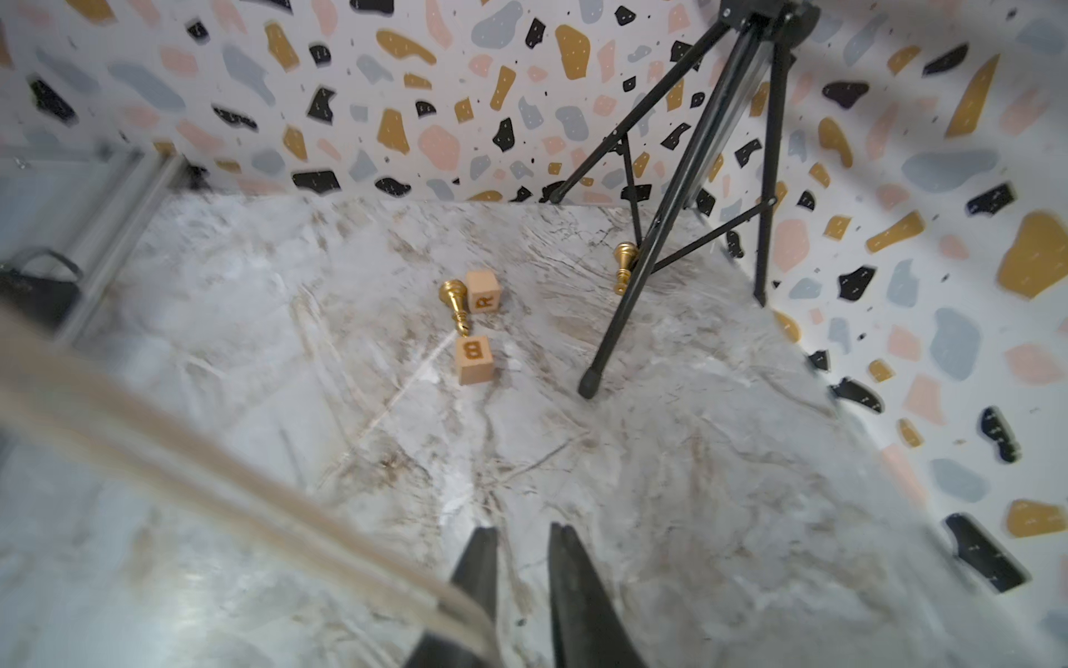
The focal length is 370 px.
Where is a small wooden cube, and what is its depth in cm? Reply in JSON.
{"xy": [473, 346], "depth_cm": 33.4}
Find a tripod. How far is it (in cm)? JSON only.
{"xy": [773, 24], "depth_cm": 27.9}
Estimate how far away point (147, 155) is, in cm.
45.1
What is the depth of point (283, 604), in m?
0.230
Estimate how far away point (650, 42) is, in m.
0.482
